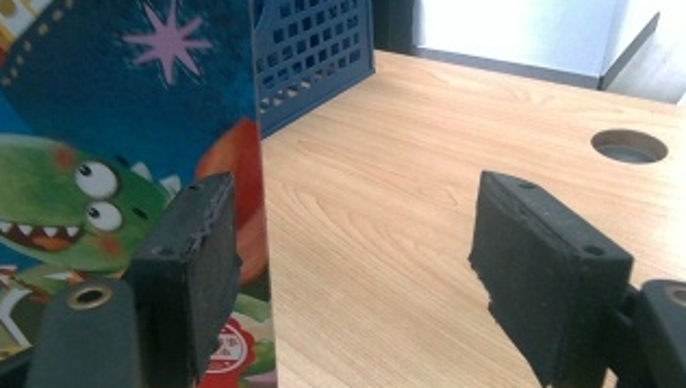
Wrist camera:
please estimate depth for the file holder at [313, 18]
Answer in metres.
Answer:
0.425 metres
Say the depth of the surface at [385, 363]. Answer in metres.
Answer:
0.238 metres
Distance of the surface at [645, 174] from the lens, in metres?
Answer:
0.341 metres
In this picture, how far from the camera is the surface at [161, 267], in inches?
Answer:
2.6 inches
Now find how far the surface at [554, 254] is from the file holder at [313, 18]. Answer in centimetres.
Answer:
39.7 centimetres
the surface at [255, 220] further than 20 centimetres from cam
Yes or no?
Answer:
no
